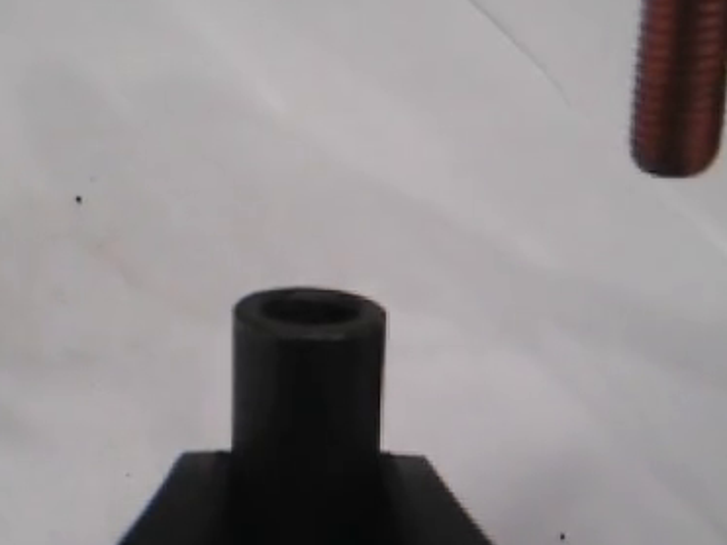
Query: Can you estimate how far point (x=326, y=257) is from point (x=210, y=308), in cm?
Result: 7.8 cm
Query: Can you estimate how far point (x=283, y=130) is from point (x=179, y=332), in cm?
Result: 16.8 cm
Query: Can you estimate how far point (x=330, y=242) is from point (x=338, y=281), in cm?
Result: 2.4 cm
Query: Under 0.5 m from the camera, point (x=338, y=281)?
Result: Yep
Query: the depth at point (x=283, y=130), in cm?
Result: 45.7 cm
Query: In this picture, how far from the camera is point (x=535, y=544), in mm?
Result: 345 mm
